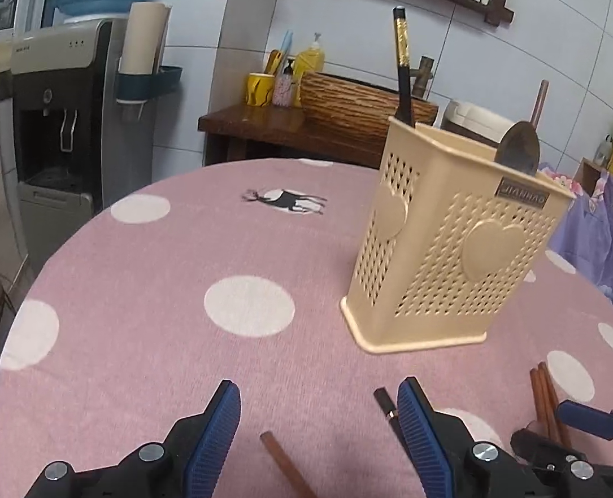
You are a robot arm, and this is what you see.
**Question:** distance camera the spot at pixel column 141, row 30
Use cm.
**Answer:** Estimated at 55.6 cm.

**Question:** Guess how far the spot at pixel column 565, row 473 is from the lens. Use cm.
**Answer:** I'd say 5.2 cm.

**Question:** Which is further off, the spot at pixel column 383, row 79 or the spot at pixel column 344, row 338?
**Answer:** It would be the spot at pixel column 383, row 79.

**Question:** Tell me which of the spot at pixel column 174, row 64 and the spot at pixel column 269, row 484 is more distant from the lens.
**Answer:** The spot at pixel column 174, row 64 lies farther out.

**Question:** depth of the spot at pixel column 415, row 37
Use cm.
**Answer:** About 99.2 cm from the camera.

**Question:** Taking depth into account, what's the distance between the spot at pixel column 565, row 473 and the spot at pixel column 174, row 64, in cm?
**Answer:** Close to 101.8 cm.

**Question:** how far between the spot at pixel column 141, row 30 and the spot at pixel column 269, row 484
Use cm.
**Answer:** Roughly 78.4 cm in a straight line.

